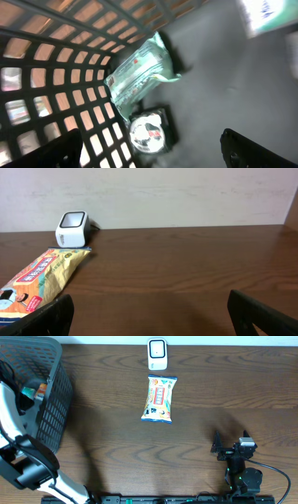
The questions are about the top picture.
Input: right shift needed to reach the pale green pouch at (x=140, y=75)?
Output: No
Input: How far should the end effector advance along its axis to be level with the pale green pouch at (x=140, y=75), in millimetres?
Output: Along where the gripper points, the separation between its tips and the pale green pouch at (x=140, y=75) is 115 mm.
